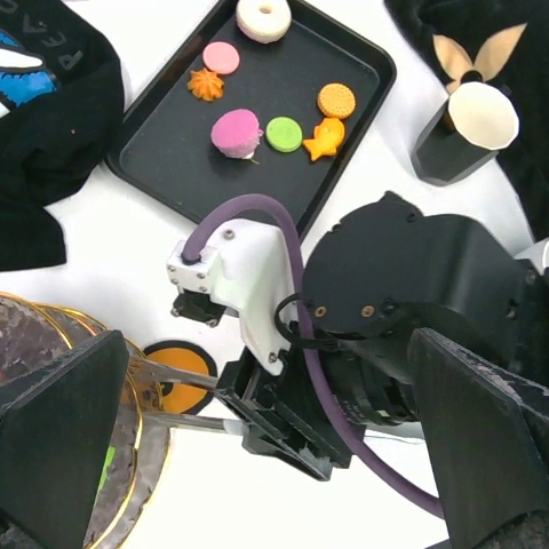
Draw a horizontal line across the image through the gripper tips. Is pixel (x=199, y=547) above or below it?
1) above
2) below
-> 2)
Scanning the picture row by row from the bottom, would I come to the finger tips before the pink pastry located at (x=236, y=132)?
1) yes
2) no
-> 1)
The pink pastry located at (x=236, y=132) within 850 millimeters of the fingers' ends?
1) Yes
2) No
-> 1)
